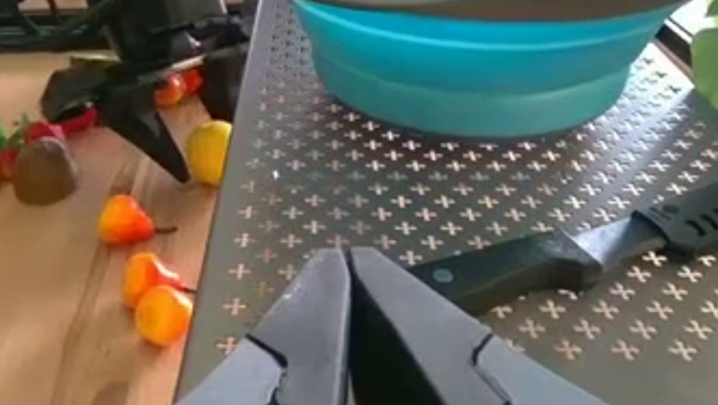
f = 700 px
Q: Estimate how far from the lens the spot at 658,107 is. Answer in a sentence.
A: The camera is 325 millimeters from the spot at 658,107.
Q: Estimate how far from the lens the spot at 435,154 is. Answer in a sentence.
A: The camera is 286 millimeters from the spot at 435,154.
Q: Estimate how far from the lens the spot at 619,371 is. Answer in a sentence.
A: The camera is 201 millimeters from the spot at 619,371.
Q: Estimate how far from the lens the spot at 370,85 is. Answer in a sentence.
A: The camera is 284 millimeters from the spot at 370,85.
Q: Estimate how far from the lens the spot at 18,81 is. Answer in a sentence.
A: The camera is 628 millimeters from the spot at 18,81.
Q: Estimate how far from the lens the spot at 230,178 is. Answer in a sentence.
A: The camera is 270 millimeters from the spot at 230,178.
Q: How far does the camera sit from the spot at 695,369? Tell me briefly.
A: Maybe 203 millimeters.
Q: distance the spot at 619,371 and the spot at 18,81
Tell me briefly.
A: About 600 millimeters apart.
